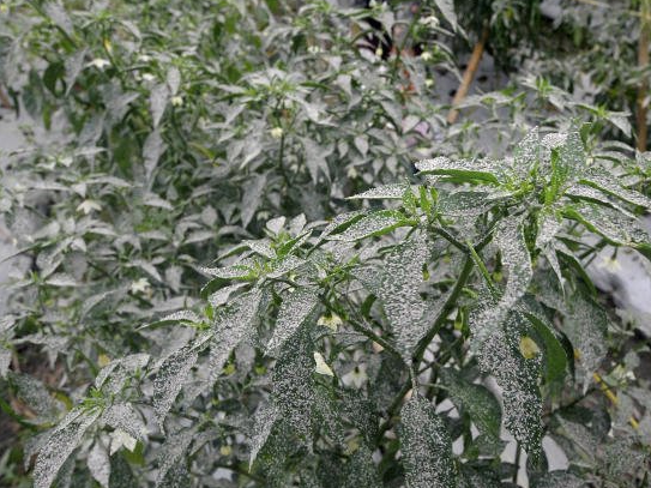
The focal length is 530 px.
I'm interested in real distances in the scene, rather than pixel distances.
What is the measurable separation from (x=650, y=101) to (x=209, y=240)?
1.71 metres

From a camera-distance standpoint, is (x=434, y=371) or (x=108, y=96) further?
(x=108, y=96)

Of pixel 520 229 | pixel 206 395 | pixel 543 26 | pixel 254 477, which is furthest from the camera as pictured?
pixel 543 26

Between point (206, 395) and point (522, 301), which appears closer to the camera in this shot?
point (522, 301)

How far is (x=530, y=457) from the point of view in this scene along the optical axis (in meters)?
0.61

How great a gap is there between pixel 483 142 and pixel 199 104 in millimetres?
1232

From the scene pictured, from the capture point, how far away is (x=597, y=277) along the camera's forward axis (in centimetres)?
204

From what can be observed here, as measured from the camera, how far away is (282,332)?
1.77 ft

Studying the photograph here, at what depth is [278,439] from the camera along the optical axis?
75 centimetres

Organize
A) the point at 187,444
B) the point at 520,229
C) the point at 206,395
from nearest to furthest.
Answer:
the point at 520,229, the point at 187,444, the point at 206,395

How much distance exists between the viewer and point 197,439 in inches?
35.3

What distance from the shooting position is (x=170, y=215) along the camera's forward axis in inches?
49.1

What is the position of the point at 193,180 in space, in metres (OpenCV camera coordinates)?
(-0.32, -0.16, 1.32)

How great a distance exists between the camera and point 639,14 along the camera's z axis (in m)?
2.13

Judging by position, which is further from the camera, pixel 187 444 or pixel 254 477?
pixel 254 477

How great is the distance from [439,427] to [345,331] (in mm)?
189

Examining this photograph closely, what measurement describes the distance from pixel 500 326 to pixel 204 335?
37cm

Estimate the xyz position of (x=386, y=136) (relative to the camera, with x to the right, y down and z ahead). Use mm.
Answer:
(151, -262, 1249)

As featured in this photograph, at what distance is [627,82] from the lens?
192 cm

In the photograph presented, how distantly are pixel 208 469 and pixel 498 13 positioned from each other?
93.5 inches

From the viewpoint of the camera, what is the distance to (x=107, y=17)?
3.71 ft

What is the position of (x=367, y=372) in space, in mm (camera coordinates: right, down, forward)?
(71, 201, 852)

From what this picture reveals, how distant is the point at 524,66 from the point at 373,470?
9.32 ft
